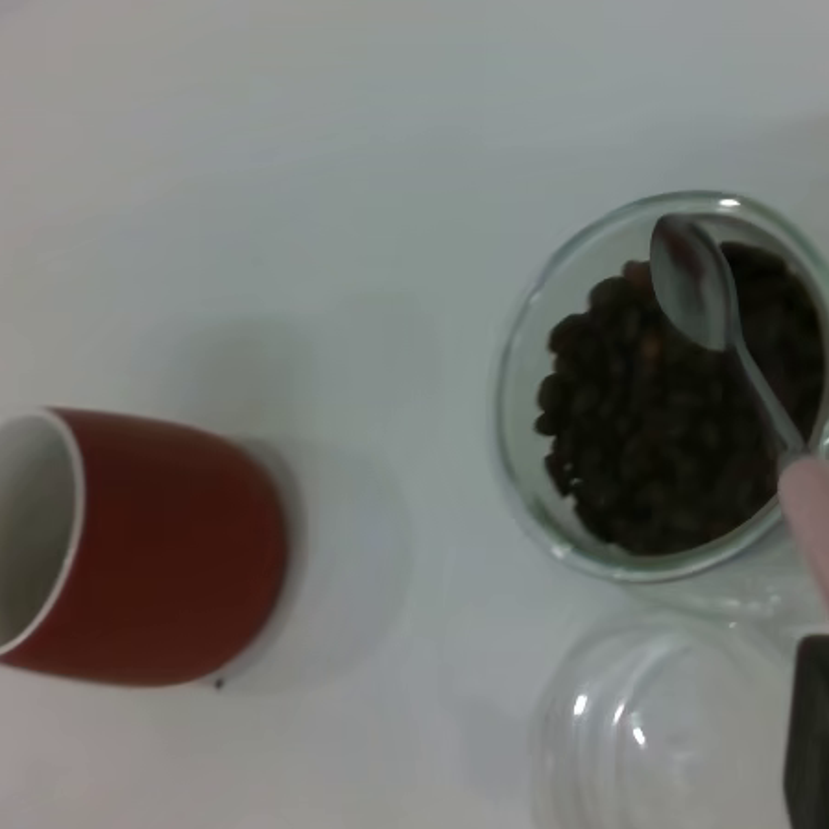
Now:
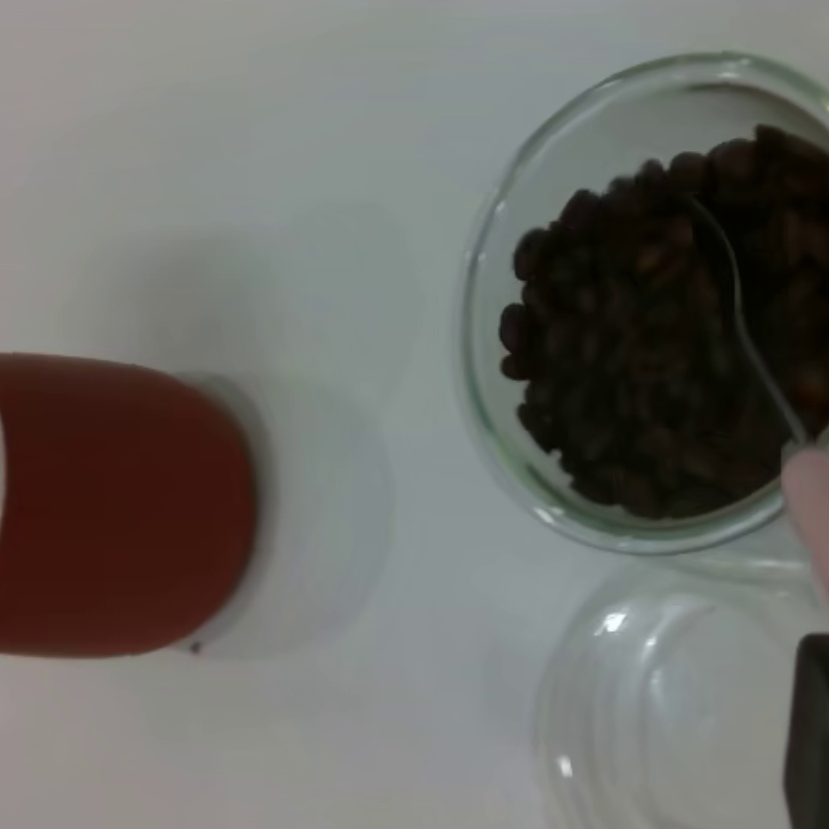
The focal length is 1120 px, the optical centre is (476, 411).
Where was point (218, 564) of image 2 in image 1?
[250, 604]
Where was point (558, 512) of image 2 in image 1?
[567, 549]
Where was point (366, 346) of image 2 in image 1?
[392, 417]
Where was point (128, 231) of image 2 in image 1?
[177, 310]
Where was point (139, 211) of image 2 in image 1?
[189, 293]
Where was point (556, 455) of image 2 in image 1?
[571, 500]
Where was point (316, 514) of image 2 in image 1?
[340, 563]
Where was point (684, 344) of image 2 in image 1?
[673, 415]
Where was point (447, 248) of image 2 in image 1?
[468, 335]
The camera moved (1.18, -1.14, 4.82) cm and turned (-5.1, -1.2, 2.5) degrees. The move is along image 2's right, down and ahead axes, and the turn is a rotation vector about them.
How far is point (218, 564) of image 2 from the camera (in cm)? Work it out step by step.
Match in image 1: (250, 604)
Lens distortion: small
Corrected for the turn = (250, 604) rotated by (5.1, 1.2, -2.5) degrees = (283, 511)
Shift in x = 283 - 218 = 65 px
Pixels from centre = 283 - 476 = -193 px
Depth = (focal length * move right - pixels from centre * move ahead) / shift = (1120 * 1.18 - (-193) * 4.82) / 65 = (1321.6 - (-930.26)) / 65 = 2251.86 / 65 = 34.6 cm
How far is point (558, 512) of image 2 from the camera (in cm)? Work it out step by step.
Match in image 1: (567, 549)
Lens distortion: small
Corrected for the turn = (567, 549) rotated by (5.1, 1.2, -2.5) degrees = (594, 444)
Shift in y = 444 - 512 = -68 px
Pixels from centre = 444 - 411 = 33 px
Depth = (focal length * move down - pixels from centre * move ahead) / shift = (1120 * (-1.14) - 33 * 4.82) / (-68) = (-1276.8 - 159.06) / (-68) = -1435.86 / (-68) = 21.1 cm
